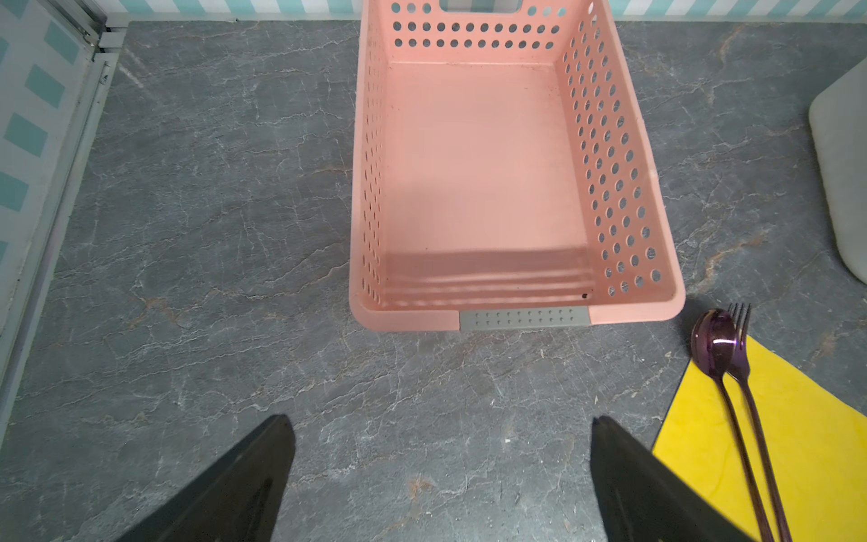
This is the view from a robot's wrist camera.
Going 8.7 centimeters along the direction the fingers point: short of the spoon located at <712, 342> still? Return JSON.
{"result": true}
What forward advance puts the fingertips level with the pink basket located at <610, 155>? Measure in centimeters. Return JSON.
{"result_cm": 20.7}
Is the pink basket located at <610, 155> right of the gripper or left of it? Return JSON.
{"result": "right"}
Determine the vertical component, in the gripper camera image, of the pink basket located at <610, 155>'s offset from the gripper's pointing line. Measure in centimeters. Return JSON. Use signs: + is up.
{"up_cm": 4.8}
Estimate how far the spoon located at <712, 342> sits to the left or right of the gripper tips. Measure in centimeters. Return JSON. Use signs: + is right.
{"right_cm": 22.7}
